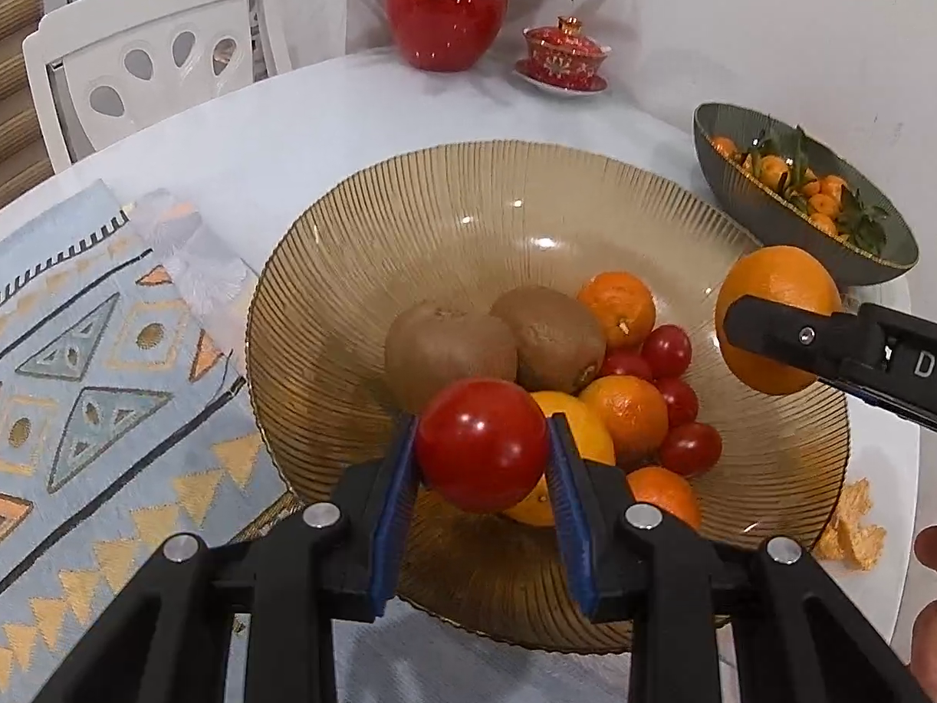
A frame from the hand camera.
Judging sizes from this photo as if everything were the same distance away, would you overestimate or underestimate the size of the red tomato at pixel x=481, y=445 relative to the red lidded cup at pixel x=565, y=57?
overestimate
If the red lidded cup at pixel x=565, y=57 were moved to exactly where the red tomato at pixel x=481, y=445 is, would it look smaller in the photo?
no
